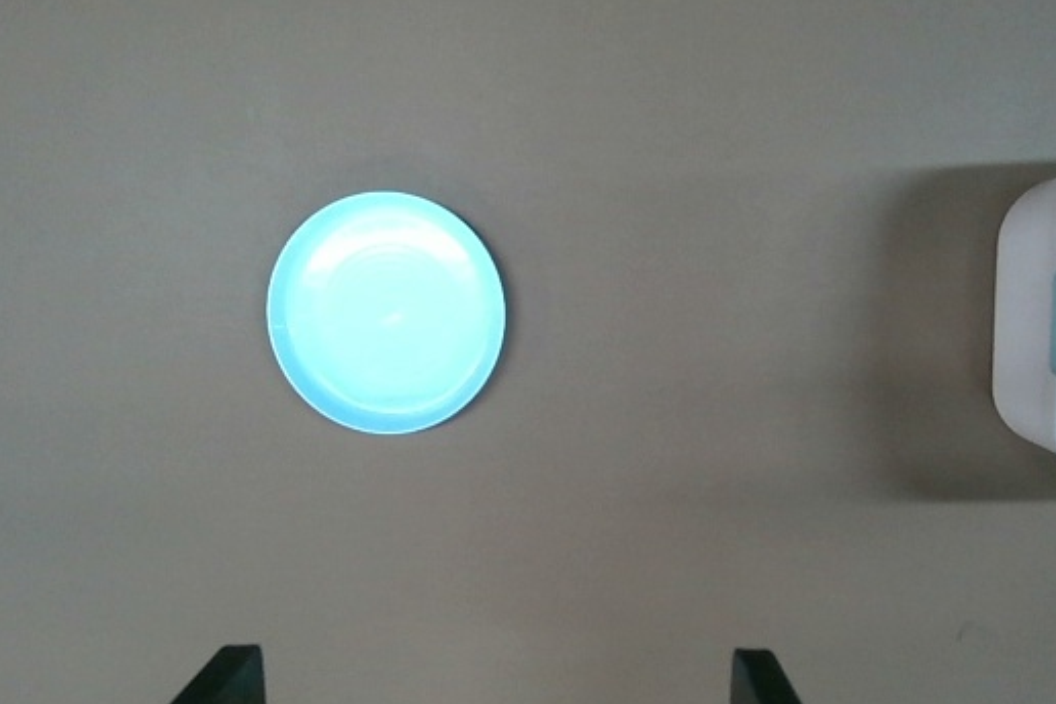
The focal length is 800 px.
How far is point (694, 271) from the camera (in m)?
0.611
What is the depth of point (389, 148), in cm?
61.0
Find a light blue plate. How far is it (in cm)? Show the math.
Position in the image: (383, 291)
Endpoints: (385, 193), (385, 432)
Size in the image = 432 - 193 = 239 px
True size: about 18.5 cm
Depth = focal length * true size / size in the image = 800 * 18.5 / 239 = 61.9 cm
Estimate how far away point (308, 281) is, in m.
0.620
